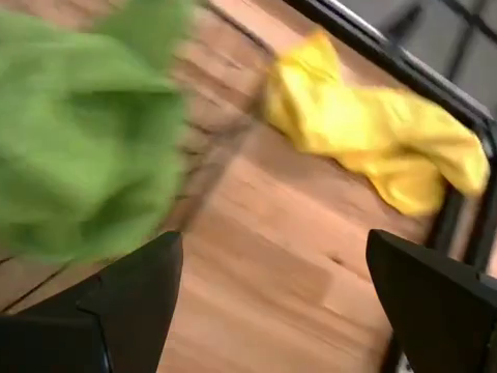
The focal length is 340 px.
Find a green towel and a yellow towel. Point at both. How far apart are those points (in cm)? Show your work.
Green towel: pixel (47, 113), depth ≈ 20.2 cm
Yellow towel: pixel (376, 127), depth ≈ 35.3 cm
Offset in the image plane ≈ 26.0 cm
Depth offset = 35.3 - 20.2 = 15.1 cm
Total distance = √(offset in the image plane² + depth offset²) = √(26.0² + 15.1²) = 30.1 cm
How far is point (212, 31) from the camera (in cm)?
35.0
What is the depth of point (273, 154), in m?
0.35
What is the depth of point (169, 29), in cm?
21.6
